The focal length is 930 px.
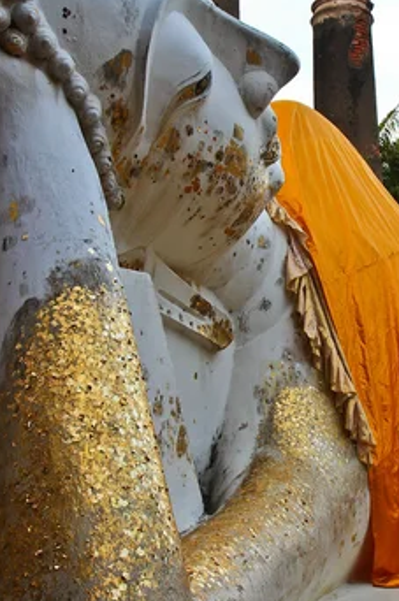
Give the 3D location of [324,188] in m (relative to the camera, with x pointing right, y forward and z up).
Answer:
(0.35, 2.56, 0.31)

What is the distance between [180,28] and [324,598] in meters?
1.17

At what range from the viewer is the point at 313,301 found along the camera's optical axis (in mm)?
2145

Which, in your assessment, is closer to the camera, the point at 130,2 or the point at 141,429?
the point at 141,429

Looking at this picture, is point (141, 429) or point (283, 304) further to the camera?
point (283, 304)

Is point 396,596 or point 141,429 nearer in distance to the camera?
point 141,429

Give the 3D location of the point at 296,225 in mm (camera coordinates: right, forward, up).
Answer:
(233, 2233, 180)

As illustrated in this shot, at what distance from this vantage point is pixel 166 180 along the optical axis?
5.25ft

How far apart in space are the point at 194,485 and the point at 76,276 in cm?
58

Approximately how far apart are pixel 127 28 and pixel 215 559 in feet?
2.71

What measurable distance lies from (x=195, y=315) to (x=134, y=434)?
2.39ft

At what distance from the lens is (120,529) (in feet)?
3.40

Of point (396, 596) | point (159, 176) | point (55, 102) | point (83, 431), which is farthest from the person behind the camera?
point (396, 596)

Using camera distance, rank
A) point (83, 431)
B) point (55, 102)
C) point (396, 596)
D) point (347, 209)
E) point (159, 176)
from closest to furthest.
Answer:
point (83, 431) < point (55, 102) < point (159, 176) < point (396, 596) < point (347, 209)

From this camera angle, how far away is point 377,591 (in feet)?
6.64

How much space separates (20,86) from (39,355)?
0.40 meters

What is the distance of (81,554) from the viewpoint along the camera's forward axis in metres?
1.00

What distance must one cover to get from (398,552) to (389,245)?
31.6 inches

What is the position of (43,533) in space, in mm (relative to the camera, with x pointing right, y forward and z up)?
(-169, 1012, -252)

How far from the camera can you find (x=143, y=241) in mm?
1694

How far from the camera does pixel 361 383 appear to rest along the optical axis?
224 centimetres

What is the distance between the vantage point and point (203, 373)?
6.21 feet

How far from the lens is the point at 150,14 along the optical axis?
59.6 inches
